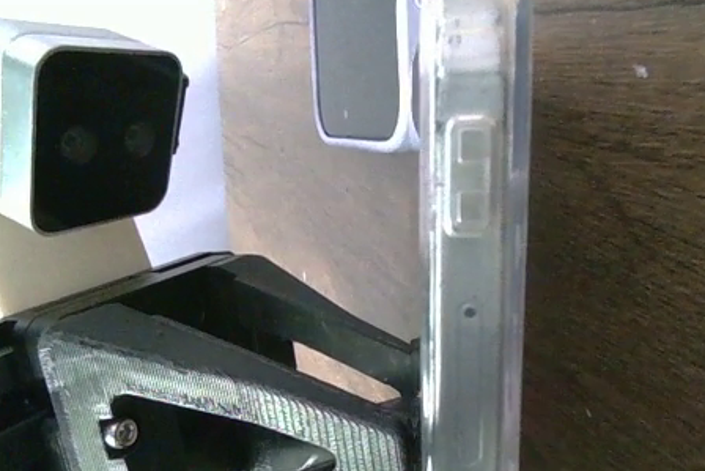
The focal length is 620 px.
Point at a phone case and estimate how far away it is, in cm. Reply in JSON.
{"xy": [477, 3], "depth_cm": 6.7}
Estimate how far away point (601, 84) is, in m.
0.099
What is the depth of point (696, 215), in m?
0.085
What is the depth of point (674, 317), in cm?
9.1
